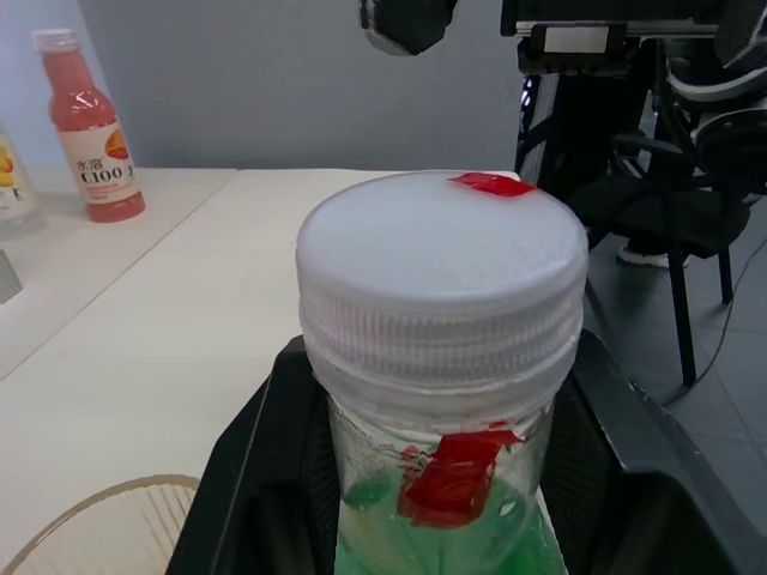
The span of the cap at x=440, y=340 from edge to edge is 35 mm.
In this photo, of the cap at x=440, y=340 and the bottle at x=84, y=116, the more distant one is the bottle.
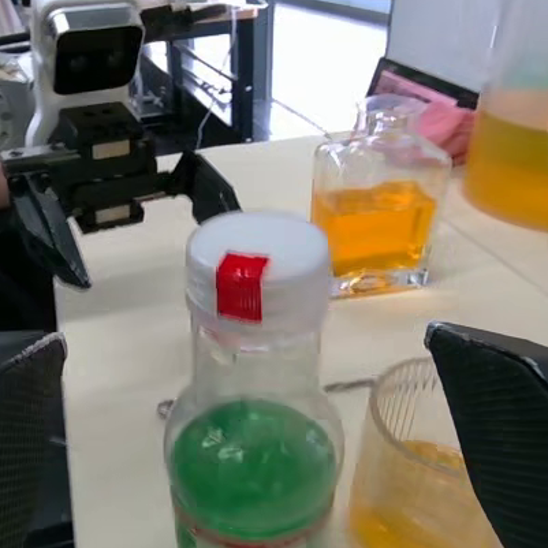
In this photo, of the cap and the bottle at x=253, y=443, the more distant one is the bottle.
